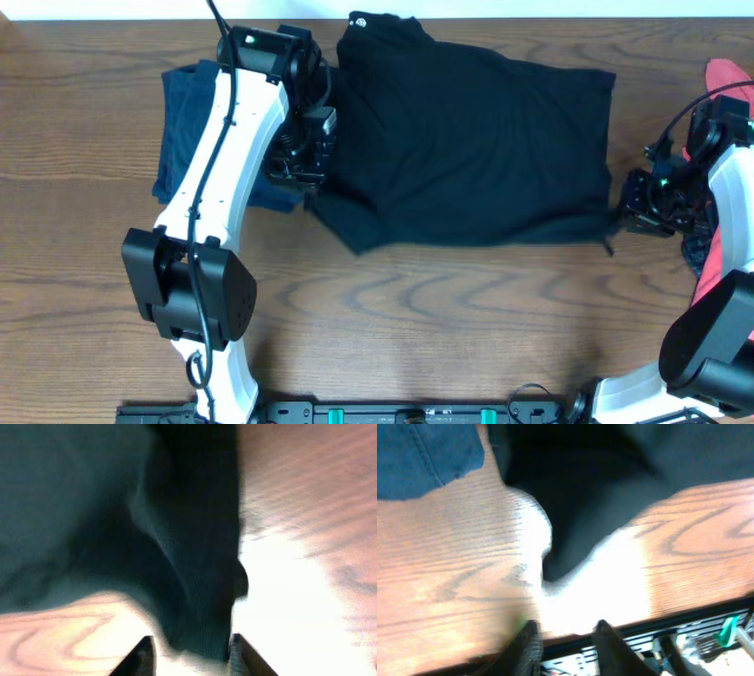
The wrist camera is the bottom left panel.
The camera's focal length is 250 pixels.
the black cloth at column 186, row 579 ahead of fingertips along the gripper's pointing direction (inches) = 3.8
